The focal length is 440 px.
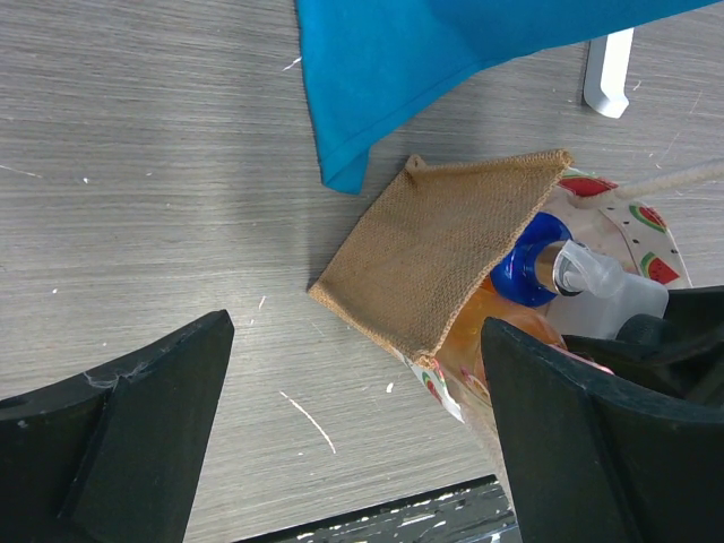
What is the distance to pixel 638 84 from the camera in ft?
1.42

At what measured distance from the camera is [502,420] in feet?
0.42

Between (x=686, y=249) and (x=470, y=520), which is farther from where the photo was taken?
(x=686, y=249)

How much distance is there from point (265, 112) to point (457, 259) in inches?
6.83

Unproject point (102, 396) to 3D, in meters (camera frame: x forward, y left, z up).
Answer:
(0.078, 0.046, -0.022)

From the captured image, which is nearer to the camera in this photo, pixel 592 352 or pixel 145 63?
pixel 592 352

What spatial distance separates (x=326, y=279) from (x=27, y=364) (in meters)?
0.20

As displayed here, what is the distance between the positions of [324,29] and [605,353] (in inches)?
10.53

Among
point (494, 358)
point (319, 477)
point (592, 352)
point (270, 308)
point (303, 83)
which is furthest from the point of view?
point (319, 477)

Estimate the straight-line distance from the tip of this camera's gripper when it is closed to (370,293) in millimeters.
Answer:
129

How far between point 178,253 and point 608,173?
40.5cm

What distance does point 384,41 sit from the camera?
32.4cm

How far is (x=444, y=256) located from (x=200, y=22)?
8.51 inches

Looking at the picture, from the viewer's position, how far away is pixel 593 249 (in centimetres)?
31.4

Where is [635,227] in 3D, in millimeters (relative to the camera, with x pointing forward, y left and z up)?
(276, -171, 29)

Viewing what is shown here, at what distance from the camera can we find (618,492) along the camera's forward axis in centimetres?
7.1

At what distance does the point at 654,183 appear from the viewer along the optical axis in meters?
0.23

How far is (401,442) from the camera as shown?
403 millimetres

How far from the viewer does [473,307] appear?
24.2 cm

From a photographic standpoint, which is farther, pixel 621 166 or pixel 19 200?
pixel 621 166

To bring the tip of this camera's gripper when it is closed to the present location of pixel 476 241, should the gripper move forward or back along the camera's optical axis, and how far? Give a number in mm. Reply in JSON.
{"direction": "forward", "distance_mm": 83}

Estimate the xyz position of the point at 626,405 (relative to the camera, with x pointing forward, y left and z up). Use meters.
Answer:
(0.075, -0.045, -0.023)

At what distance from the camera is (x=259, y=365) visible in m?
0.34

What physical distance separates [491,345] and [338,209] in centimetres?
22.1

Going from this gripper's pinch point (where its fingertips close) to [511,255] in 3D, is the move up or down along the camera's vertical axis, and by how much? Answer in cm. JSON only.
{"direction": "up", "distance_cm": 2.7}

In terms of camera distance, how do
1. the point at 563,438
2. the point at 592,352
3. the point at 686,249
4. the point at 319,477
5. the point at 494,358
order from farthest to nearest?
the point at 686,249 → the point at 319,477 → the point at 592,352 → the point at 494,358 → the point at 563,438

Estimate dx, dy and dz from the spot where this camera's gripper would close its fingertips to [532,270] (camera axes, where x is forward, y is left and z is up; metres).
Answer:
(0.078, -0.090, 0.018)
